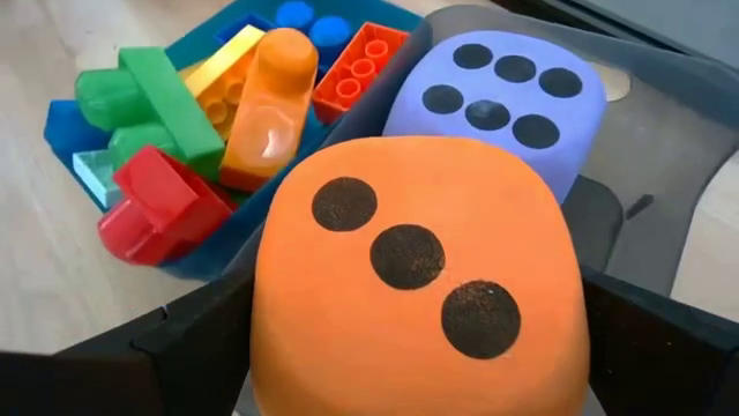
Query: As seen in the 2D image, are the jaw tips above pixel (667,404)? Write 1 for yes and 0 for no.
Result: 1.
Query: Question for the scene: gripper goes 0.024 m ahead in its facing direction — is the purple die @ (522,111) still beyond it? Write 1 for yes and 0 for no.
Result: 1
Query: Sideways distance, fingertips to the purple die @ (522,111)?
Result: 47 mm right.
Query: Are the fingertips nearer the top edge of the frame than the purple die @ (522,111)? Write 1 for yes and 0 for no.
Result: 0.
